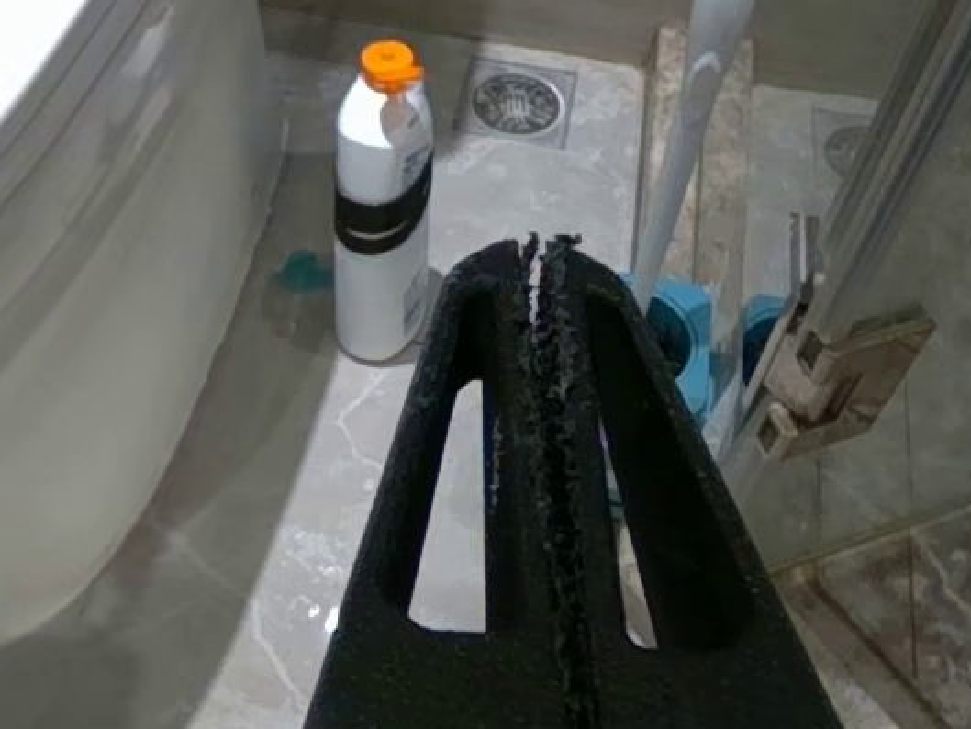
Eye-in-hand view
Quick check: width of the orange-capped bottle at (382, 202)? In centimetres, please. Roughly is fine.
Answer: Something like 6 cm.
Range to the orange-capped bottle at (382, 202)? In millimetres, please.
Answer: It's 736 mm away.
